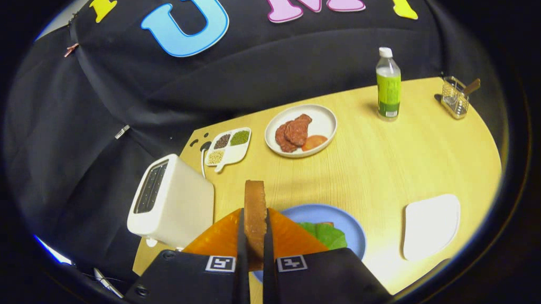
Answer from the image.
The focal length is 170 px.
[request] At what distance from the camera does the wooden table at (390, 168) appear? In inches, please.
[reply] 11.9
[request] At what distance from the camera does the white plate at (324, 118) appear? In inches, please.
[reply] 18.4
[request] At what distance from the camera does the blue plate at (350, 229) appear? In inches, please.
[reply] 9.8
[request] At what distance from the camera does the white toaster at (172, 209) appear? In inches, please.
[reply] 10.4
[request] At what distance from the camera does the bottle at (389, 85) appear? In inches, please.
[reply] 11.8
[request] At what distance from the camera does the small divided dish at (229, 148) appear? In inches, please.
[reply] 21.2
